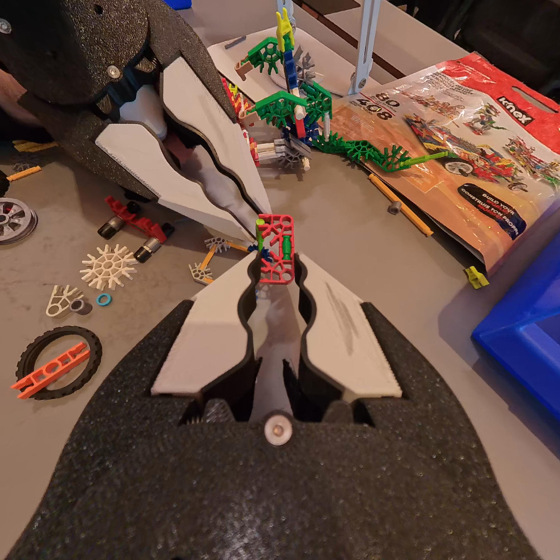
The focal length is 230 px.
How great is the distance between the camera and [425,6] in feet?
4.867

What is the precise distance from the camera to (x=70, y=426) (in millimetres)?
142

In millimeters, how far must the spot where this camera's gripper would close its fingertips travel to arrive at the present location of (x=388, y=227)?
133

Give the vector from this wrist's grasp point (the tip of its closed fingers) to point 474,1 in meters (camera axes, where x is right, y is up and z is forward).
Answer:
(0.739, 1.044, 0.741)

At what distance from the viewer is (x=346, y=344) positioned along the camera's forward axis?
0.077 metres

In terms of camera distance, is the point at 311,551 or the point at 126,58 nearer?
the point at 311,551

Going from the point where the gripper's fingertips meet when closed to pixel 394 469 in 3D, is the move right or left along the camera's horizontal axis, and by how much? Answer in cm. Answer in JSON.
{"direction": "right", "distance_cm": 2.2}

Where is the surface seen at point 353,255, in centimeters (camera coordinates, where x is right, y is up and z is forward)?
(6.6, 2.2, 21.1)

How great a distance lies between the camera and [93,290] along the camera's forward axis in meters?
0.176

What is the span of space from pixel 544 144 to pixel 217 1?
51.7 centimetres

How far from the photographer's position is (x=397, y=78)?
0.336 metres

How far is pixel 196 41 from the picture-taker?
0.128m

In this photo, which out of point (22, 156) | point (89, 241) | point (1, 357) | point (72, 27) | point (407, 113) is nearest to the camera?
point (72, 27)

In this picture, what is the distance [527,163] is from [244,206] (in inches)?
13.14

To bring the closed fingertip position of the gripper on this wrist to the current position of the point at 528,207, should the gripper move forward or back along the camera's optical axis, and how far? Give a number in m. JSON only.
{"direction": "forward", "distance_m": 0.082}

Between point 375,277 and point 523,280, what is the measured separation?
0.410ft

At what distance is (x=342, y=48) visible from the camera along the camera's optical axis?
0.353m

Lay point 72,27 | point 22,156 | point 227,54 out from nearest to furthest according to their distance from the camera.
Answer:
1. point 72,27
2. point 22,156
3. point 227,54

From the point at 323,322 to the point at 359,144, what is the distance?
23.8 cm

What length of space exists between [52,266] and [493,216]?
380mm

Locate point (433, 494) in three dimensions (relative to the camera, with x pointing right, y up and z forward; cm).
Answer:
(2.8, -3.9, 4.3)

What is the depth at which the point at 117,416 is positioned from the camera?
5.7cm

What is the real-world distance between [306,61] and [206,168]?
4.80 inches

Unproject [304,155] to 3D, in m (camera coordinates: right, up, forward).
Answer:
(0.023, 0.117, 0.220)

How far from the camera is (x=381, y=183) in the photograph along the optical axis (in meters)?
0.240

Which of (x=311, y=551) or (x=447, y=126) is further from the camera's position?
(x=447, y=126)

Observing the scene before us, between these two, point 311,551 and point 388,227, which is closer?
point 311,551
